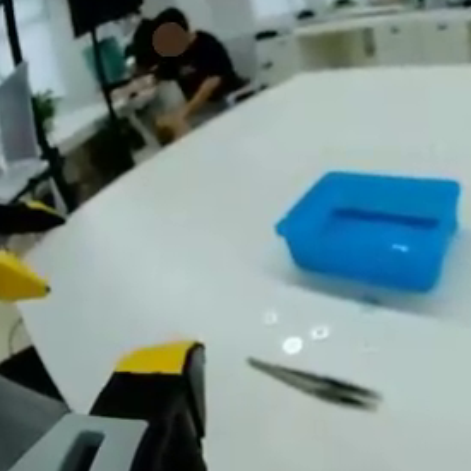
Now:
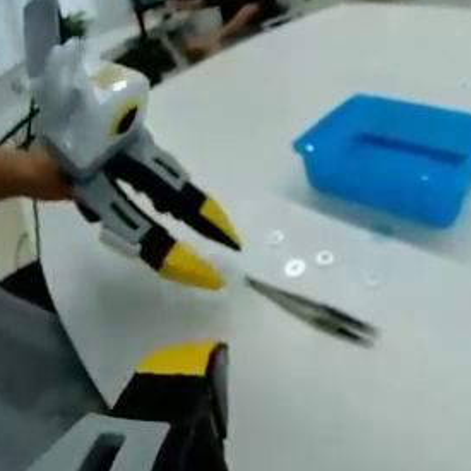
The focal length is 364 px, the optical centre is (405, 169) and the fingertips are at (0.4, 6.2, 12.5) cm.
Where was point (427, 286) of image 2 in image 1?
[419, 348]
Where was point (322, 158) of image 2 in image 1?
[304, 238]
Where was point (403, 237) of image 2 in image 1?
[390, 304]
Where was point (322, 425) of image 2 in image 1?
out of view
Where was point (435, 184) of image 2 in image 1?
[414, 251]
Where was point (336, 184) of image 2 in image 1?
[320, 262]
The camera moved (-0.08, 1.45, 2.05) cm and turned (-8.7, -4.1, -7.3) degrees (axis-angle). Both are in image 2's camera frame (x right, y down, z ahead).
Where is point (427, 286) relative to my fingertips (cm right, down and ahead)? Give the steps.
In image 1: (419, 348)
Lens distortion: too large to triangulate
Depth ≈ 26.9 cm
Right of the camera ≈ 1.6 cm
Down from the camera ≈ 9.0 cm
From the fingertips = (right, down, depth) − fingertips = (1.6, 9.0, 26.9) − (0.4, 6.2, 12.5) = (1.2, 2.8, 14.4) cm
Is that point where the fingertips would close? no
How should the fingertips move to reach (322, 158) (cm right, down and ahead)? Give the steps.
In image 1: (304, 238)
Lens distortion: too large to triangulate
Depth ≈ 32.9 cm
Right of the camera = (x − centre x) × depth / focal length = (322 − 405) × 32.9 / 364 = -7.5 cm
Down from the camera = (y − centre y) × depth / focal length = (158 − 169) × 32.9 / 364 = -1.0 cm
From the fingertips = (right, down, depth) − fingertips = (-7.5, -1.0, 32.9) − (0.4, 6.2, 12.5) = (-7.9, -7.2, 20.4) cm
Is that point where the fingertips would close? no
